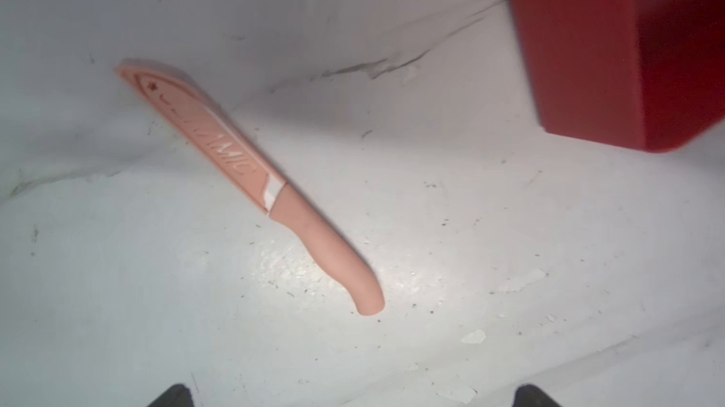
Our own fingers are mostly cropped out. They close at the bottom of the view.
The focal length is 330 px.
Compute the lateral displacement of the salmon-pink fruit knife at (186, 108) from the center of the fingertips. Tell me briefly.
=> About 8 cm to the left.
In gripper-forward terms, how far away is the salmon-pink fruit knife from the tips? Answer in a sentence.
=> The salmon-pink fruit knife is 9 cm ahead.
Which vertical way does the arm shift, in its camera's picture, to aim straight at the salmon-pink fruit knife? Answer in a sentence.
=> Nudge it up.
